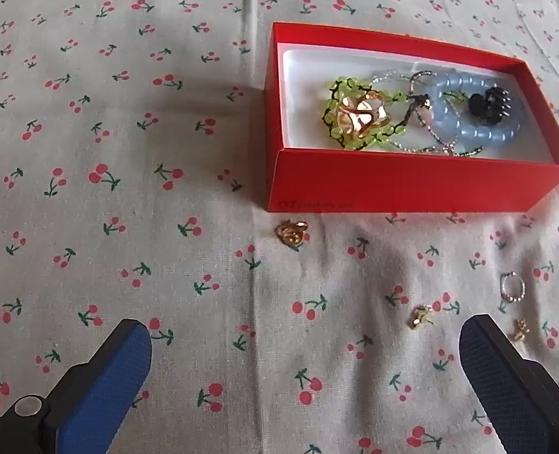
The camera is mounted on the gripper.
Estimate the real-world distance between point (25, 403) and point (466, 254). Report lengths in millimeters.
My estimate is 227 millimeters.
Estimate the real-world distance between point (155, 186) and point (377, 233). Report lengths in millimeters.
My estimate is 124 millimeters.
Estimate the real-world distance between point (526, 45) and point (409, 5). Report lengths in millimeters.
My estimate is 139 millimeters.
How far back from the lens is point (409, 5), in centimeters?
30.3 centimeters, roughly.
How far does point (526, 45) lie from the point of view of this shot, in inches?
12.7 inches, roughly.
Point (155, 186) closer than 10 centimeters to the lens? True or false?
false
